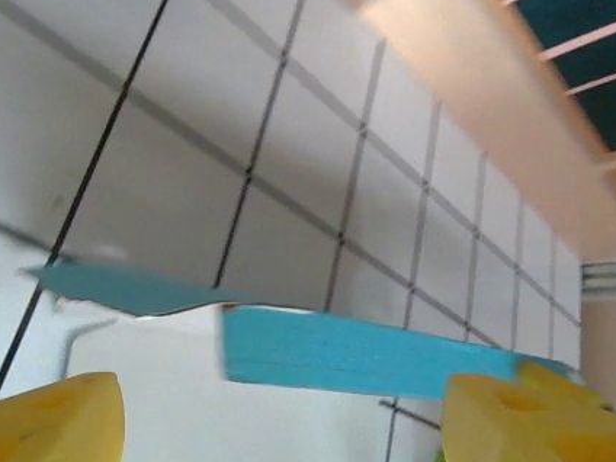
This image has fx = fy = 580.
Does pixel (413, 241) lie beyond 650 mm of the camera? No
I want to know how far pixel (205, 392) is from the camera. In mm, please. 333 mm
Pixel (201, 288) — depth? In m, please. 0.339 m
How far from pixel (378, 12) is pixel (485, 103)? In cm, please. 15.5 cm
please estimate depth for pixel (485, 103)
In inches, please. 22.4 in
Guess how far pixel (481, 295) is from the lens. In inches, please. 23.6 in
